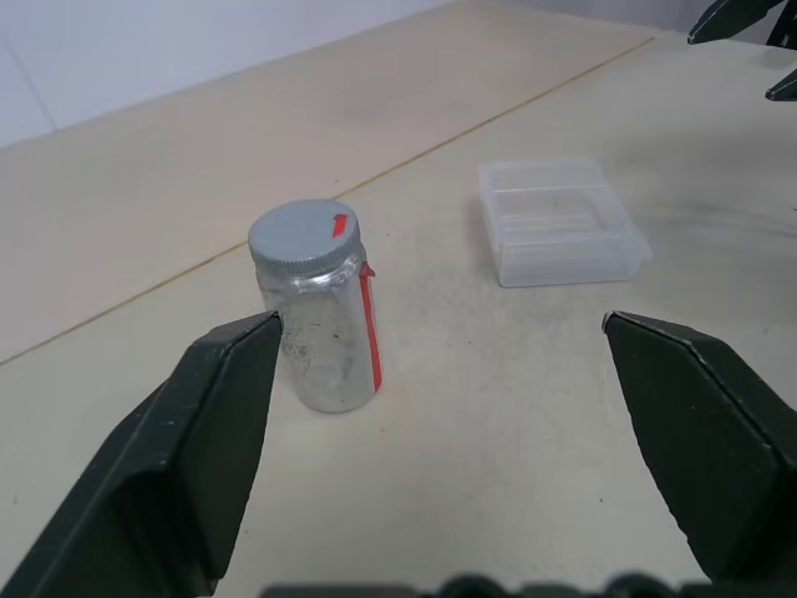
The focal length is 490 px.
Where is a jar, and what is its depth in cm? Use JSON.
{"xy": [320, 313], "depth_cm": 21.8}
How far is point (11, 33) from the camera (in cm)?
56.0
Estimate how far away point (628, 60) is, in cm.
62.7
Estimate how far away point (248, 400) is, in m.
0.080
